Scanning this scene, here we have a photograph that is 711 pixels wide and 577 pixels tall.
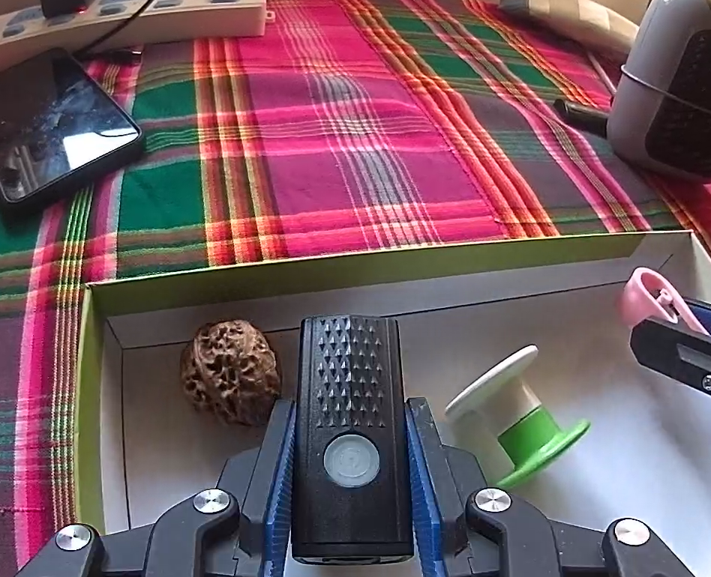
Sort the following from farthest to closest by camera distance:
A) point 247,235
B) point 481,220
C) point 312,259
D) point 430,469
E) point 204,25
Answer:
1. point 204,25
2. point 481,220
3. point 247,235
4. point 312,259
5. point 430,469

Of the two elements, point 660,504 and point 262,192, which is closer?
point 660,504

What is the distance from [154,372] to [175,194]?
0.271 feet

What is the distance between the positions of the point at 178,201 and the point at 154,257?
3.0cm

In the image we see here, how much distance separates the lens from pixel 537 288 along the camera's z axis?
0.171m

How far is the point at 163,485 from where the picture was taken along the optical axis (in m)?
0.115

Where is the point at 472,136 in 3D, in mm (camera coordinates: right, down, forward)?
(66, -85, 244)

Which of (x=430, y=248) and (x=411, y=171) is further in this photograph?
(x=411, y=171)

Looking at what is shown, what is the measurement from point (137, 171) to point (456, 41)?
277 millimetres

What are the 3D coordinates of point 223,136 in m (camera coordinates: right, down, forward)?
(-0.063, -0.074, 0.209)

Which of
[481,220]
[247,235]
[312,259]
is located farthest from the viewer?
[481,220]

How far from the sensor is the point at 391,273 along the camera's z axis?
0.142 m

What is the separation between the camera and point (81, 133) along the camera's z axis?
0.189 meters

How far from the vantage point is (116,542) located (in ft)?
0.220

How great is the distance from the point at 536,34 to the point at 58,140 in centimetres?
43.2

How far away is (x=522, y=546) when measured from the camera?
0.064 m

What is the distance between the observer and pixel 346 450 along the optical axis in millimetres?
103

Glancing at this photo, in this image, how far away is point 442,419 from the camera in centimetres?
14.1

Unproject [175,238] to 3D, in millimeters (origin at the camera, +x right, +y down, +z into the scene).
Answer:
(-70, -19, 169)

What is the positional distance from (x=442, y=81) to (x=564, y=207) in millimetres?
121

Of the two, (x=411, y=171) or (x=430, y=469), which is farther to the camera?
(x=411, y=171)

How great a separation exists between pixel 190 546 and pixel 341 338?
67 mm

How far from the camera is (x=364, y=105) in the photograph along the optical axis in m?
0.240
